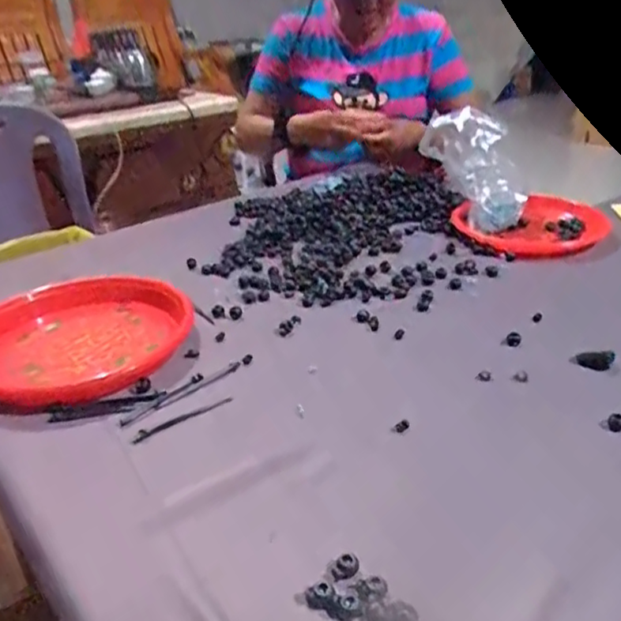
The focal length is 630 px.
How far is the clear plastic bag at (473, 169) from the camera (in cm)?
103.6
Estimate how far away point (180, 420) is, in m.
0.602
